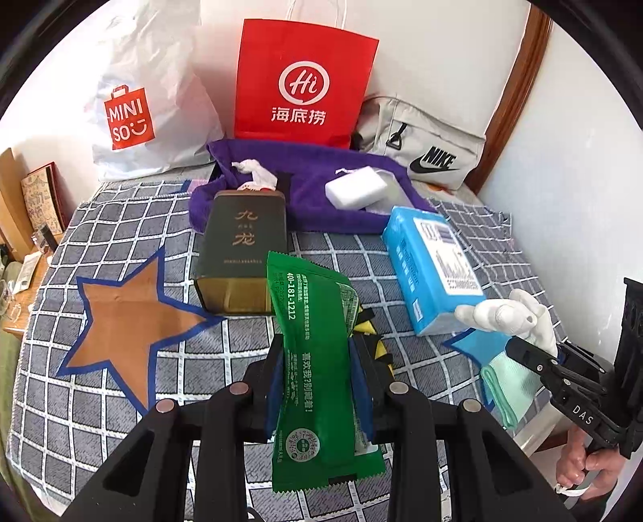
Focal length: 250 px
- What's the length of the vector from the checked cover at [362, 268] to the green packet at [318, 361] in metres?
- It comes to 0.204 m.
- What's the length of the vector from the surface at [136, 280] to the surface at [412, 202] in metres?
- It comes to 0.418 m.
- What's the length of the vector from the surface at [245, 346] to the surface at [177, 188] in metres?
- It comes to 0.276 m.
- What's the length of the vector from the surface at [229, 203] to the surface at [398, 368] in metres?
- It comes to 0.239 m.
